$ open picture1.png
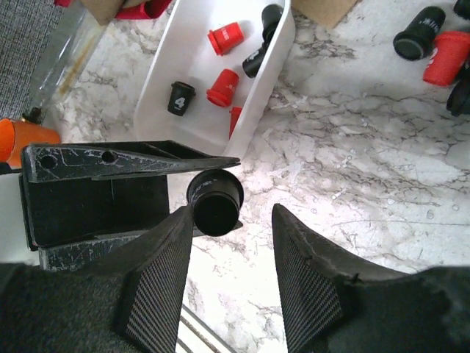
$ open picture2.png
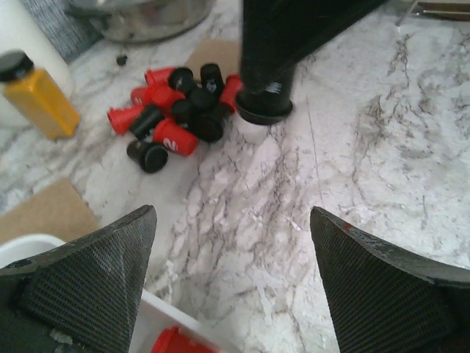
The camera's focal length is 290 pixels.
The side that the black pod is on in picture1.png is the right.
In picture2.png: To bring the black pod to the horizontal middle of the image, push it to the right.
